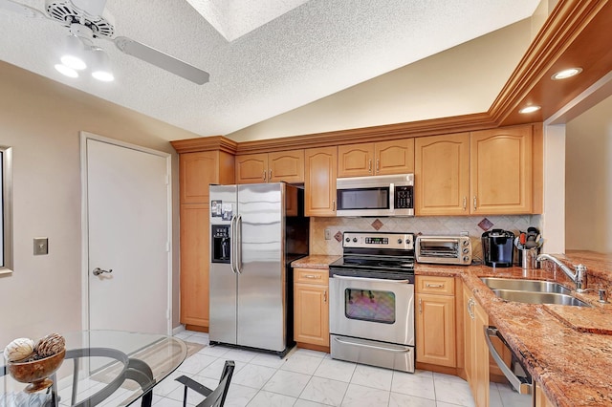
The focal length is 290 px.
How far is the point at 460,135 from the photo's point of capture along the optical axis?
8.75 ft

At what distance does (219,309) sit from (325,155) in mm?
1987

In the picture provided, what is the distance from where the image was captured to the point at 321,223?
11.3ft

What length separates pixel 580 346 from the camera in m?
1.02

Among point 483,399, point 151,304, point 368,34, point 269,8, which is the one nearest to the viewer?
point 483,399

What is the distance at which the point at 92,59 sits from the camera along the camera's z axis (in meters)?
1.27

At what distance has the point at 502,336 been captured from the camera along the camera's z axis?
1292 millimetres

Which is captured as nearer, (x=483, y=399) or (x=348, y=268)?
(x=483, y=399)

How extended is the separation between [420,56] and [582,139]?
5.49ft

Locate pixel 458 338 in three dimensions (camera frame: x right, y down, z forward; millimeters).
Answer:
(1257, 1115, 2361)

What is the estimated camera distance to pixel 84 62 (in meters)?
1.26

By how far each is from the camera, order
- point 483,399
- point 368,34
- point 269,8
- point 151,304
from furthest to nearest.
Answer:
point 151,304 > point 368,34 > point 269,8 > point 483,399

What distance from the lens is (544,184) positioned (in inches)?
93.4

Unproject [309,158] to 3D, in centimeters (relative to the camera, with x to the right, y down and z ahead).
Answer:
(4, -50, 318)

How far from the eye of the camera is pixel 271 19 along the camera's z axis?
2074mm

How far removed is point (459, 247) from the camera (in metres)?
2.64

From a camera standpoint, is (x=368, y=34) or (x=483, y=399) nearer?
(x=483, y=399)

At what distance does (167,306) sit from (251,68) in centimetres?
267

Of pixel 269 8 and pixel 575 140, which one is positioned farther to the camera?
pixel 575 140

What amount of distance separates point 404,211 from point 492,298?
1244 mm

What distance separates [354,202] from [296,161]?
80 centimetres

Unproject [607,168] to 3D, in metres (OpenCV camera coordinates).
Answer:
(2.62, -0.30, 2.49)

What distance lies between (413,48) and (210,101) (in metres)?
2.12
